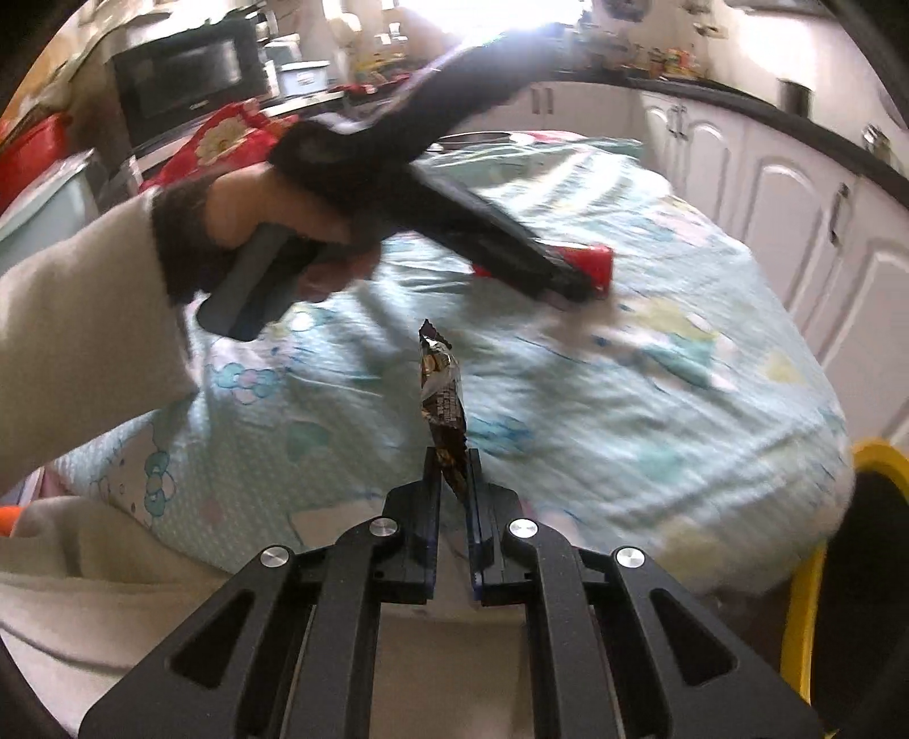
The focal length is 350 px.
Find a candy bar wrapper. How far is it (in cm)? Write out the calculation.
Location: (440, 373)
Edge pixels: (421, 412), (463, 407)
Apparent size = sqrt((463 - 421)^2 + (412 - 407)^2) = 42 px
Actual size ≈ 1.4 cm
Depth = focal length * actual size / apparent size = 350 * 1.4 / 42 = 11.7 cm
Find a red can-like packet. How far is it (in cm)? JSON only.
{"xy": [595, 260], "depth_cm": 19.1}
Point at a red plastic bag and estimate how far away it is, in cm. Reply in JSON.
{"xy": [238, 137], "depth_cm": 43.9}
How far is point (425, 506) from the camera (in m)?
0.091
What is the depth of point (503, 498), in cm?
9.6
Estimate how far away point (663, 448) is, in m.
0.128
